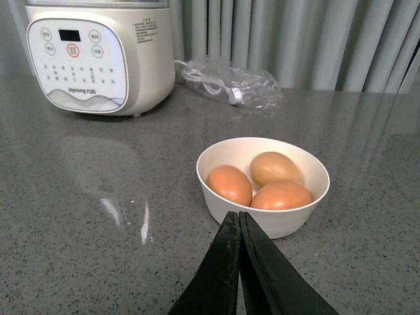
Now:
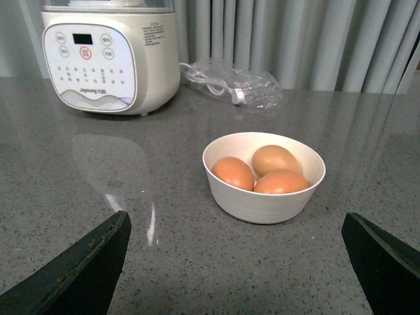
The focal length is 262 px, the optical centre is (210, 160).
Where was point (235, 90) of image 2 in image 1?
[233, 89]
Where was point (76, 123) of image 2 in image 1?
[65, 125]
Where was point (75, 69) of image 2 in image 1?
[63, 67]
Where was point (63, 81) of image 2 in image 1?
[50, 80]
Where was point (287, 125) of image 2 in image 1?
[286, 127]
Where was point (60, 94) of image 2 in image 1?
[47, 94]
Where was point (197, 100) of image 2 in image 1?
[193, 100]
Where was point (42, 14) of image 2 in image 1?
[27, 8]
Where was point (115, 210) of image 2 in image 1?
[101, 223]
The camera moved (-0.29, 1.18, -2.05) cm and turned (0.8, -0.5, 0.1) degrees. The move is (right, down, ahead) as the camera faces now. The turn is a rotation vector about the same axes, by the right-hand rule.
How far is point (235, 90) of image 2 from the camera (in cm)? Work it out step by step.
Same point in image 1: (233, 89)
Lens distortion: small
Corrected for the turn = (233, 89) rotated by (-0.8, 0.5, -0.1) degrees = (235, 93)
Disparity in y = 93 - 90 = 3 px, too small to triangulate
Depth by eye ~ 53.2 cm
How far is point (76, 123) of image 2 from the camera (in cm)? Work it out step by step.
Same point in image 1: (65, 125)
Lens distortion: small
Corrected for the turn = (65, 125) rotated by (-0.8, 0.5, -0.1) degrees = (68, 129)
Disparity in x = 68 - 76 = -8 px, too small to triangulate
Depth by eye ~ 44.6 cm
